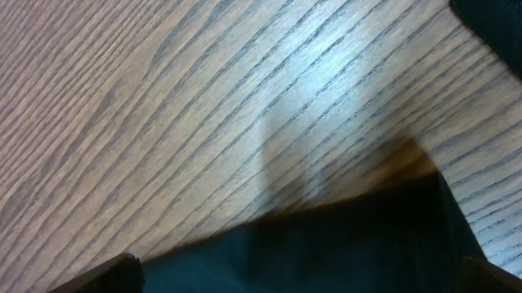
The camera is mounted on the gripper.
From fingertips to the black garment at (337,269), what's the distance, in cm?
around 8.5 centimetres
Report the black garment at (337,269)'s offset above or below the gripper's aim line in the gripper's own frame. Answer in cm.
down 5.7 centimetres
